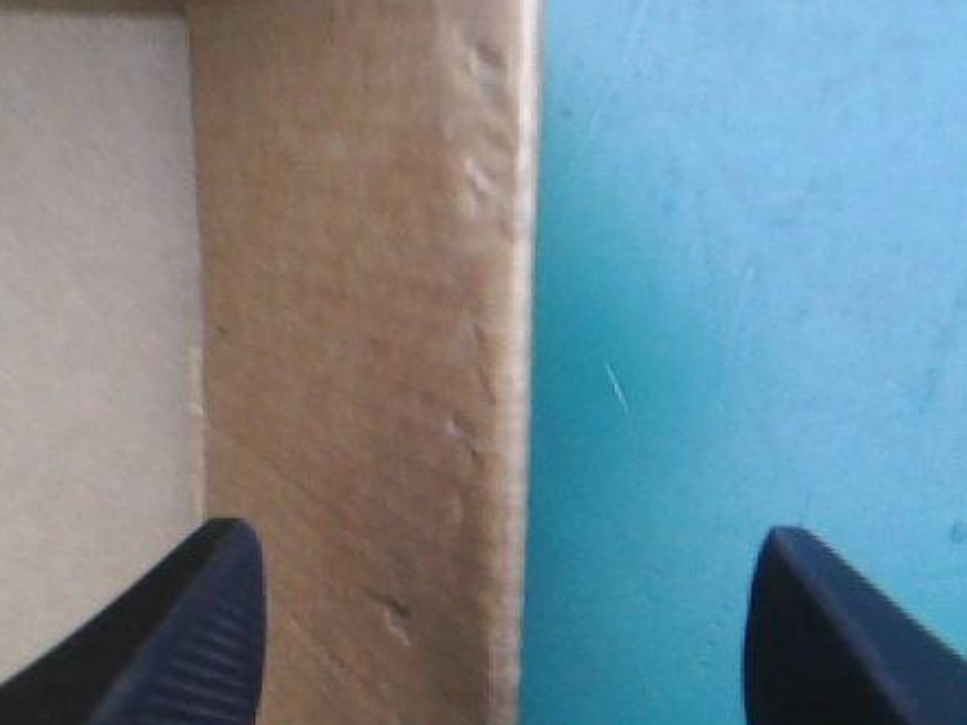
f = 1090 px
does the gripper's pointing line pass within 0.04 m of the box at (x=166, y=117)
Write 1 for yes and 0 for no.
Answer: 0
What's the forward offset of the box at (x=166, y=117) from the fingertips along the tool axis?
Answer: 0.116 m
